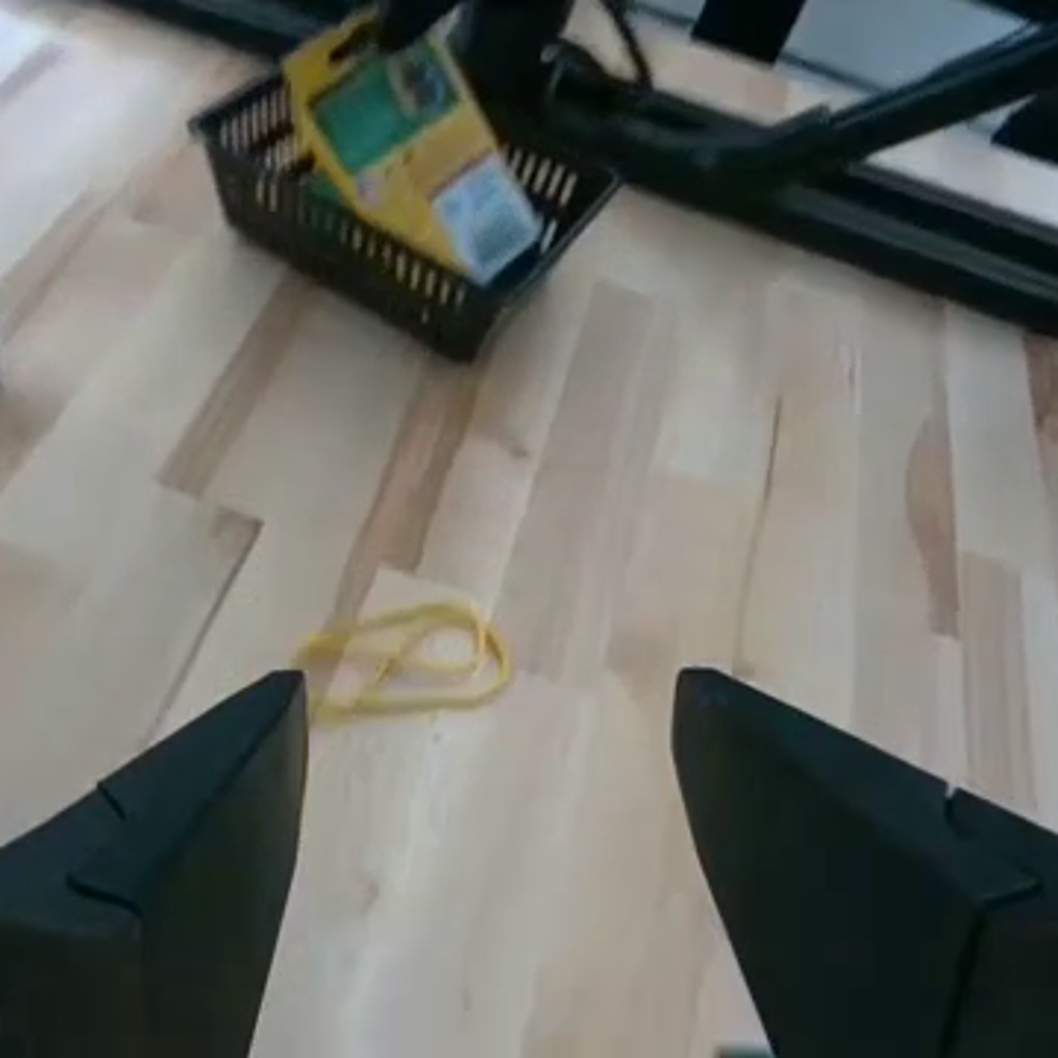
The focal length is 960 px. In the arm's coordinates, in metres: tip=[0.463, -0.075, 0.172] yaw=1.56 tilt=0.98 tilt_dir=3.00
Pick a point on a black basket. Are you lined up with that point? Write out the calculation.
Black basket: pixel (451, 310)
Spot straight below the gripper: (324, 996)
Offset right in the picture: about 0.034 m
Offset up in the picture: about 0.244 m
Picture right, in the arm's axes = (cos(yaw), sin(yaw)) = (cos(1.56), sin(1.56)) = (0.011, 1.000)
Picture up, in the arm's axes = (-sin(yaw), cos(yaw)) = (-1.000, 0.011)
Move = offset right * picture right + offset up * picture up = 0.034 * (0.011, 1.000) + 0.244 * (-1.000, 0.011) = (-0.244, 0.037) m
Target = tip + move = (0.463, -0.075) + (-0.244, 0.037) = (0.219, -0.038) m
Distance to move = sqrt((-0.244)^2 + 0.037^2) = 0.247 m
Lined up (within 0.02 m)? 0.247 >= 0.02, so no
